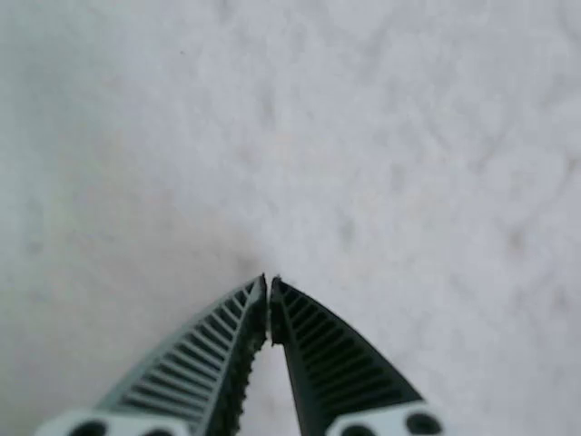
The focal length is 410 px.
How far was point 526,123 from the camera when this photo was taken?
0.126m

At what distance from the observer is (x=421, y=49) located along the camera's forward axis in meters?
0.129

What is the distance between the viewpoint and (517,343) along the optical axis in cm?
12.7

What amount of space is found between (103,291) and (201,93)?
76mm

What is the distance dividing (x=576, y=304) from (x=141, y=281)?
5.49 inches

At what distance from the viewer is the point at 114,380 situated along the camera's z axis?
0.467ft

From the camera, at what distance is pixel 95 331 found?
0.470ft

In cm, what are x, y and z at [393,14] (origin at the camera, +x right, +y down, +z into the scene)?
(3.3, -6.5, 13.0)

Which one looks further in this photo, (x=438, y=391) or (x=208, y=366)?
(x=438, y=391)

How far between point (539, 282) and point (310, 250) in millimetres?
71

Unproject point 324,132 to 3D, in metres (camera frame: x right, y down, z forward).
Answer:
(0.011, -0.028, 0.133)

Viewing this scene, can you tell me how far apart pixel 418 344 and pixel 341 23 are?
0.346 feet

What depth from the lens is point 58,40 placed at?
5.66 inches

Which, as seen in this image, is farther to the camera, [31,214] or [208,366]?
[31,214]

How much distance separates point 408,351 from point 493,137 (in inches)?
2.84

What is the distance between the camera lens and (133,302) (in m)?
0.141

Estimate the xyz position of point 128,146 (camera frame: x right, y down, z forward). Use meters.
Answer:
(-0.055, -0.025, 0.141)

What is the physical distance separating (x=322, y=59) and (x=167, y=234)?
78 millimetres

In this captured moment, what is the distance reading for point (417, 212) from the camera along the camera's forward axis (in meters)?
0.130

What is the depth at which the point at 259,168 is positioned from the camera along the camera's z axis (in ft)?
0.446

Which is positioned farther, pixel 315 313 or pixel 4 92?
pixel 4 92
